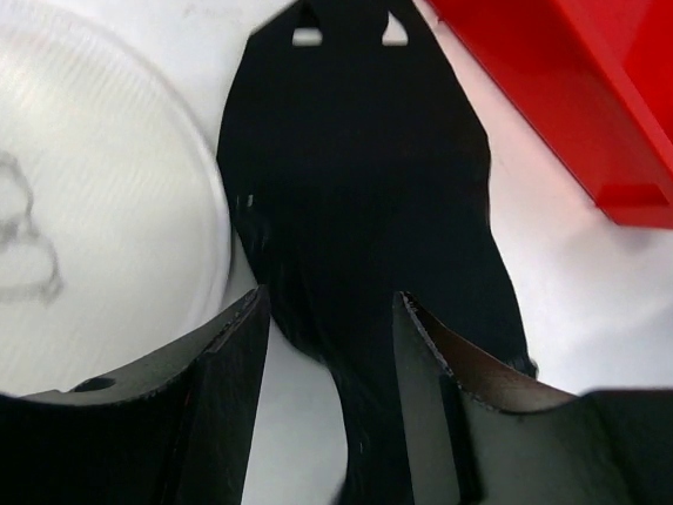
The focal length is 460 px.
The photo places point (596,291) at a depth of 34 centimetres.
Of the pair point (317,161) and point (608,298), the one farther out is point (608,298).
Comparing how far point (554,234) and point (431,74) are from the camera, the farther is point (554,234).
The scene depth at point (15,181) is 17 centimetres.
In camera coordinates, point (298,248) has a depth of 22 centimetres.
